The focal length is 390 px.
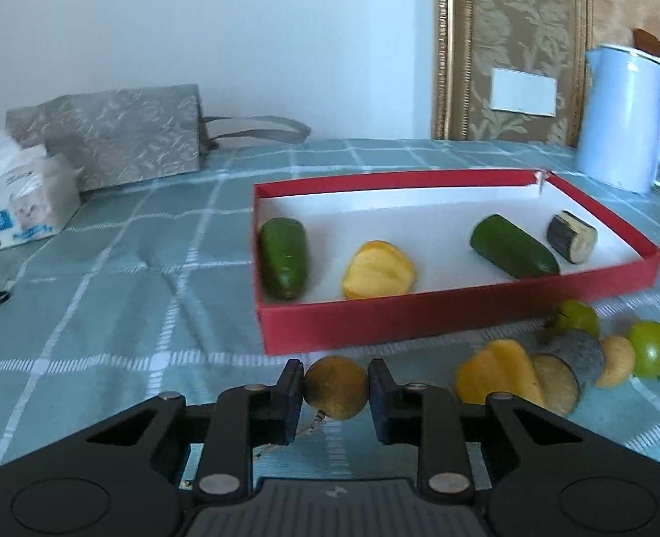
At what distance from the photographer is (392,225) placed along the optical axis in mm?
339

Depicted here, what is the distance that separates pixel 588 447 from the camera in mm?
60

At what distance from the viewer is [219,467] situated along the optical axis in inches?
2.52

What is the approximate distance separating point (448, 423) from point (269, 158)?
503 millimetres

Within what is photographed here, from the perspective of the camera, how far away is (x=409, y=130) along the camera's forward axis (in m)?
0.813

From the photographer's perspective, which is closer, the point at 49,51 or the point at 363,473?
the point at 363,473

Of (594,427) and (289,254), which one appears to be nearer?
(594,427)

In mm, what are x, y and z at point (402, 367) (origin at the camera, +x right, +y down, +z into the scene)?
(38, 52, 201)

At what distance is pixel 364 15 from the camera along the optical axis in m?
0.676

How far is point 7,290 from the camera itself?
0.259 m

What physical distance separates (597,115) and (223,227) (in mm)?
586

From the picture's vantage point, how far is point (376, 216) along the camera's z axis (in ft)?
1.161

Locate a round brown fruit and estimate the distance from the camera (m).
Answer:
(335, 387), 0.130 m

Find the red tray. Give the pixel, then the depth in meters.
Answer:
(443, 318), 0.213 meters

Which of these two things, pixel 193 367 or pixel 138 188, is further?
pixel 138 188

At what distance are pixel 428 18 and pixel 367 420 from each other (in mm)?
744

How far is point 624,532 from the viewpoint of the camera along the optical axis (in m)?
0.036

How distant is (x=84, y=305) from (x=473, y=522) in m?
0.281

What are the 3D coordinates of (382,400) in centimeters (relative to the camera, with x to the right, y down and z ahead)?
(1.5, 3.8, 10.7)
